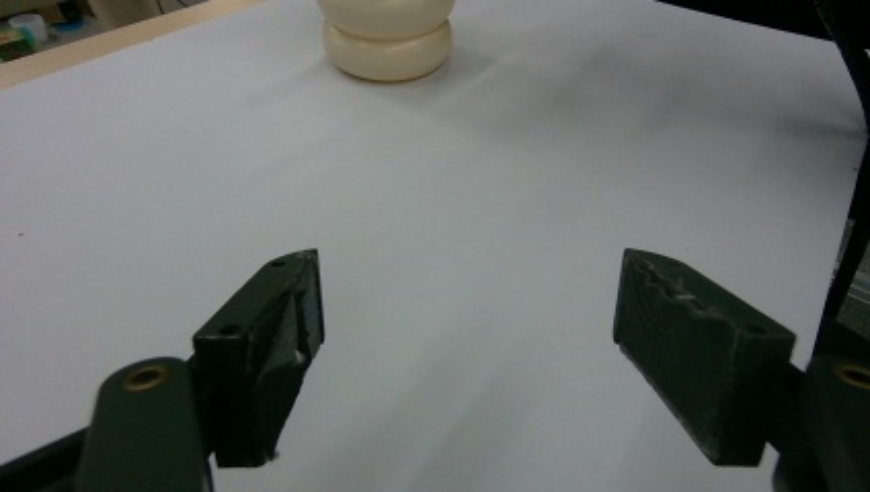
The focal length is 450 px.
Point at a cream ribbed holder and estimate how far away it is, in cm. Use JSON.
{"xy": [388, 35], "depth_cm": 31.1}
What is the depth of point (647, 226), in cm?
25.3
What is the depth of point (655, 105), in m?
0.34
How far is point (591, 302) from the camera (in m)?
0.22
